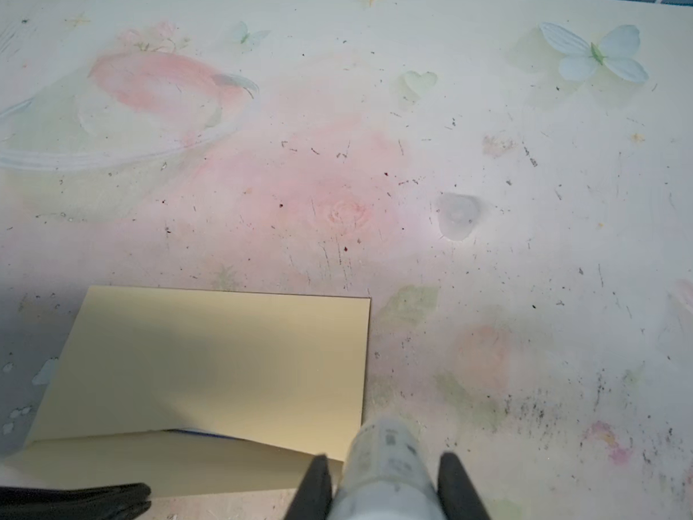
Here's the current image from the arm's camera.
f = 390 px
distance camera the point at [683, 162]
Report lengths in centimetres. Its depth is about 32.2 cm.
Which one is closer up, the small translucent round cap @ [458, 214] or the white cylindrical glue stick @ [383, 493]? Looks like the white cylindrical glue stick.
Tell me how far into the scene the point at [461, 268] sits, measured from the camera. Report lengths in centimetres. Roughly 30.1 cm.
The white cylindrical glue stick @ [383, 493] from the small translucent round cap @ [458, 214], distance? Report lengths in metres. It's about 0.274 m.
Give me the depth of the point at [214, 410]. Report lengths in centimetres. Maybe 27.6 cm.
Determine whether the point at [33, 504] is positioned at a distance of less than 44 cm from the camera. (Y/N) Y
